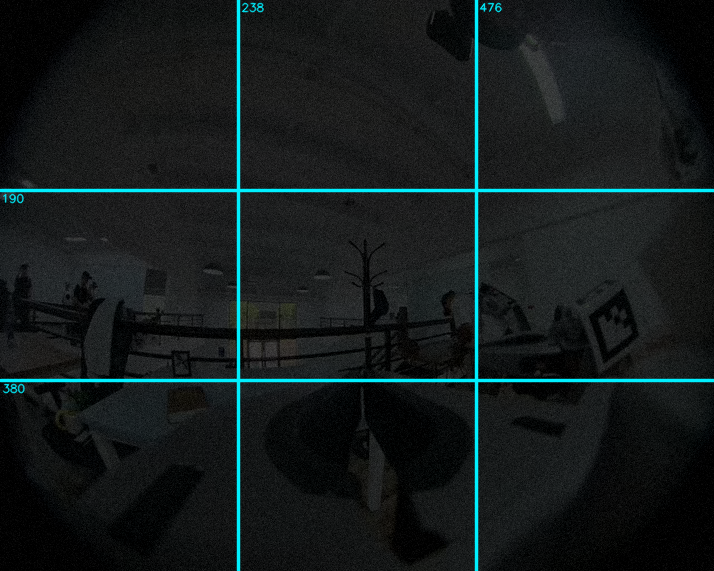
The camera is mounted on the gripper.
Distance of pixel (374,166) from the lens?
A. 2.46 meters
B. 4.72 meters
A
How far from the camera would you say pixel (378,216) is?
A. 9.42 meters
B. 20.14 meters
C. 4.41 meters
C
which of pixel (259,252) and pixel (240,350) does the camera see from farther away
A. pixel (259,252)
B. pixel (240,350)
A
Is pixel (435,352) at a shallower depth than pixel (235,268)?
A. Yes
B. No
A
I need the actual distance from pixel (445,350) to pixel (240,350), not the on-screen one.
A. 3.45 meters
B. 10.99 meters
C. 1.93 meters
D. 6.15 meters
C
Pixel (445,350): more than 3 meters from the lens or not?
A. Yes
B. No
B
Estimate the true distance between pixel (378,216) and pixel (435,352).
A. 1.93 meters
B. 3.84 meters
B
